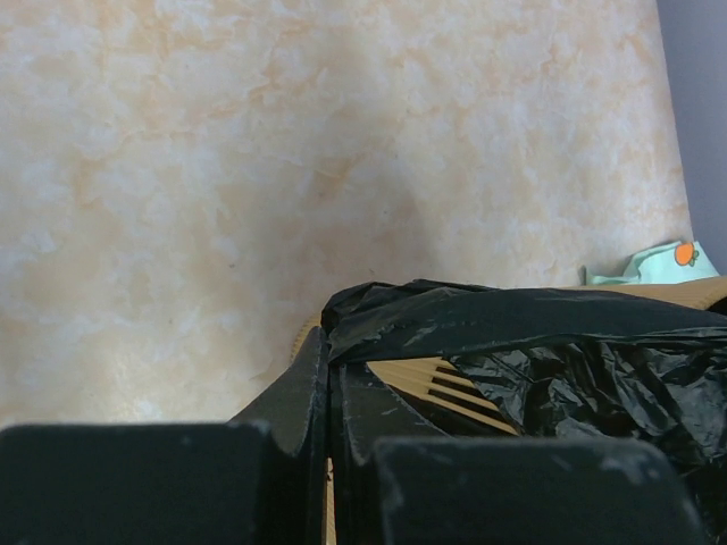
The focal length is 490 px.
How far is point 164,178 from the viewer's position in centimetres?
36.1

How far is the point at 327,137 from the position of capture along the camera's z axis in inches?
16.94

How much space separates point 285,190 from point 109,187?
0.447ft

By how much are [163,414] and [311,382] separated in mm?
309

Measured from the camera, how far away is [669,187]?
68.9 cm

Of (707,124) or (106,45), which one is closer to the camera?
(106,45)

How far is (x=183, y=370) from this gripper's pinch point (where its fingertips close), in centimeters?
25.9

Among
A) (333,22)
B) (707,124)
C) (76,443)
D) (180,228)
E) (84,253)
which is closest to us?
(76,443)

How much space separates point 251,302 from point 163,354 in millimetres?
79

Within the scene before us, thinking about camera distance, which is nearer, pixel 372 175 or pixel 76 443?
pixel 76 443

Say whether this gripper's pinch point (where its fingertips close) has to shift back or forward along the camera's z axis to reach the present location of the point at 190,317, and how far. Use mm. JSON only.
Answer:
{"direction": "forward", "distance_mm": 221}

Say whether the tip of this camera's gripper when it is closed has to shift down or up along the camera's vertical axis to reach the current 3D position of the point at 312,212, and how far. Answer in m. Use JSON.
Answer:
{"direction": "up", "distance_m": 0.071}

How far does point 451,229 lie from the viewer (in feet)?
1.638

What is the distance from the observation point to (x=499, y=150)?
53.2 centimetres

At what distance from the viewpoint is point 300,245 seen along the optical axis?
0.416m

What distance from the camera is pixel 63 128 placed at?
1.071 ft

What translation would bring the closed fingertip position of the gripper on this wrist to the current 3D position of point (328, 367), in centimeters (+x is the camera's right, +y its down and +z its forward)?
(0.2, 0.2, -4.0)

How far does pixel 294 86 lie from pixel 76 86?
0.552ft

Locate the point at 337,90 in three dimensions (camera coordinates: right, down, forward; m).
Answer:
(-0.023, -0.162, 0.436)

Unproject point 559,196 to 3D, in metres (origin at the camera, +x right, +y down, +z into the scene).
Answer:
(0.225, -0.087, 0.580)

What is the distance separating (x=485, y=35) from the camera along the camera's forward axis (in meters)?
0.524

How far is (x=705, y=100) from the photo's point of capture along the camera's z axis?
2.379 feet

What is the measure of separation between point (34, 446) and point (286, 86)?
41.7cm

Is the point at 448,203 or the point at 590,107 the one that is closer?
the point at 448,203

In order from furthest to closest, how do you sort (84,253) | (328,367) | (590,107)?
(590,107)
(84,253)
(328,367)

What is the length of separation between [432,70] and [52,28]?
12.93 inches

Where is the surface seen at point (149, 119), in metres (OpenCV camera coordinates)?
(-0.160, -0.114, 0.355)
